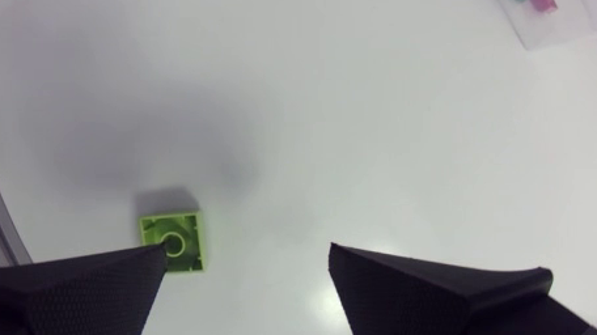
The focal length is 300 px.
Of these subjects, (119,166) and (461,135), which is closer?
(119,166)

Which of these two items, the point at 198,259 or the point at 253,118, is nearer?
the point at 198,259

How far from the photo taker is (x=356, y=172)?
0.18m

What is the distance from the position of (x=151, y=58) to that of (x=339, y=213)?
14.9cm

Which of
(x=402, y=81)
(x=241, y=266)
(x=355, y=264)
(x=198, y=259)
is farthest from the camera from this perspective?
(x=402, y=81)

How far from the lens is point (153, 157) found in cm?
15.6

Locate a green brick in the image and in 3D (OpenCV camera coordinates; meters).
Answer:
(172,238), at (-0.064, 0.037, 0.139)

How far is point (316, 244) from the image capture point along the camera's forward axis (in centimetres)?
17.4

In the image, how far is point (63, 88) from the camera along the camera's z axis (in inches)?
5.68

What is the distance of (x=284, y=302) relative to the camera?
16.9 centimetres

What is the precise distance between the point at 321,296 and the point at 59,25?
261 millimetres

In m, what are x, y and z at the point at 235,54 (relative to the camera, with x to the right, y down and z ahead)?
(-0.036, -0.069, 0.168)

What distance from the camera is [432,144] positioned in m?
0.19

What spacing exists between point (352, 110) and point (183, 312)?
162mm

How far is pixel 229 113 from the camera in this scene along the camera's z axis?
0.17m

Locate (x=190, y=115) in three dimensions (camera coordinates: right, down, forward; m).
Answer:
(-0.061, -0.030, 0.161)

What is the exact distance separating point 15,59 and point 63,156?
0.322 ft

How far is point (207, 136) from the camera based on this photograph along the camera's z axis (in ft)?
0.54
